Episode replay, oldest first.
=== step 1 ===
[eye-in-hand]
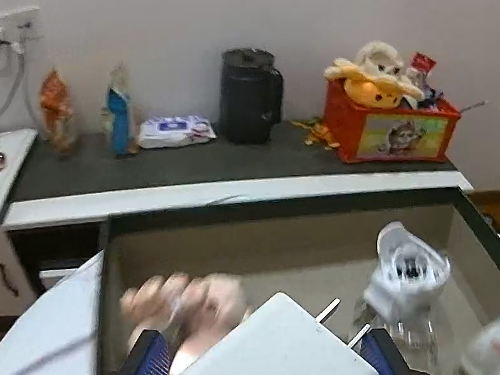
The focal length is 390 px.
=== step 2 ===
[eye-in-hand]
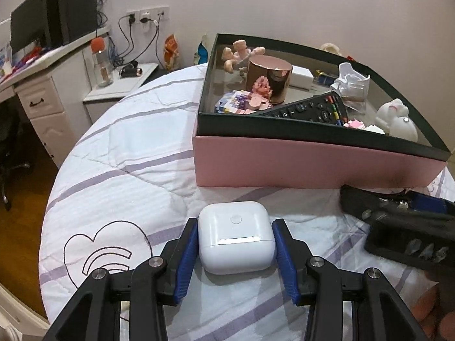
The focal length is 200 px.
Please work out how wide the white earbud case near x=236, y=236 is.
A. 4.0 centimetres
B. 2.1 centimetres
A
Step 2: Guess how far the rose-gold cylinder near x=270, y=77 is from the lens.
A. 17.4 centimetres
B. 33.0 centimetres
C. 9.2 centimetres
A
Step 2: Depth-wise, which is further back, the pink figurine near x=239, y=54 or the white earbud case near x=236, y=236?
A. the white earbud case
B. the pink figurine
B
